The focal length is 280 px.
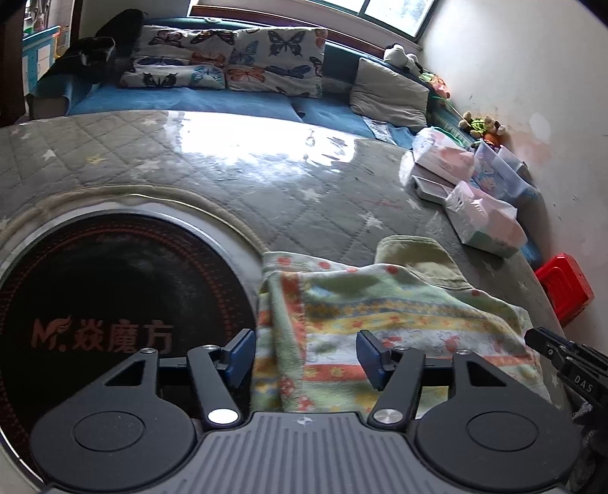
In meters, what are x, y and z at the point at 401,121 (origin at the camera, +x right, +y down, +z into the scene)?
(0.626, -0.956, 1.592)

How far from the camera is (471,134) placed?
1.55m

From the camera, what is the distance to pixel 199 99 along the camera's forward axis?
41.89 inches

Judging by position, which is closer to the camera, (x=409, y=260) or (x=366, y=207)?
(x=409, y=260)

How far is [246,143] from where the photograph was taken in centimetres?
32.7

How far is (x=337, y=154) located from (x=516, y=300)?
334mm

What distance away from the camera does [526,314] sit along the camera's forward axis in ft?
0.93

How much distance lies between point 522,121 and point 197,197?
81.14 inches

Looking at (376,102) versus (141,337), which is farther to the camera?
(376,102)

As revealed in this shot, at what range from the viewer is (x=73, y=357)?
130 millimetres

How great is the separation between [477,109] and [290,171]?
214.5cm

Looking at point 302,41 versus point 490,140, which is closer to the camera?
point 302,41

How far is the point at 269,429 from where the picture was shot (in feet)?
0.18

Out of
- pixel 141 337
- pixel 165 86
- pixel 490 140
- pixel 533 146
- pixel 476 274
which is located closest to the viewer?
pixel 141 337

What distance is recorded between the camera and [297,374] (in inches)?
6.12

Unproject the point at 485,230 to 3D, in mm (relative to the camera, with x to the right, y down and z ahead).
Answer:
(236, -49, 316)

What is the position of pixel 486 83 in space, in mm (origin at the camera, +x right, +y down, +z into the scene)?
(1367, -1387, 1460)

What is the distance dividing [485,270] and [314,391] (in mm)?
303

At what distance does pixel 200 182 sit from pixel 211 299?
5.09 inches

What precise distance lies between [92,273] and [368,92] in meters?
1.92

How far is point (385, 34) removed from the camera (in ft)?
6.13

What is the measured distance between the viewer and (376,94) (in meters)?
1.58

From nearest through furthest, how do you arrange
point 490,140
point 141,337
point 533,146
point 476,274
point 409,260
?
point 141,337 < point 409,260 < point 476,274 < point 533,146 < point 490,140
